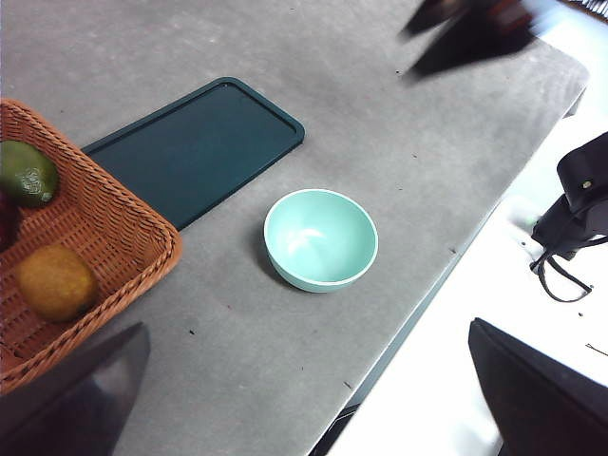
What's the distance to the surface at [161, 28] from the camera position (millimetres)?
approx. 697 mm
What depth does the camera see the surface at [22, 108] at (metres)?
approx. 0.462 m
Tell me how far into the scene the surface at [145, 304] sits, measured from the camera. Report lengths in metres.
approx. 0.425 m
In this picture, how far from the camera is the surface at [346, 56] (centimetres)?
approx. 74.0 cm
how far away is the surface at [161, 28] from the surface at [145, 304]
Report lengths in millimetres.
approx. 488 mm
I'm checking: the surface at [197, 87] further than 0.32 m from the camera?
yes
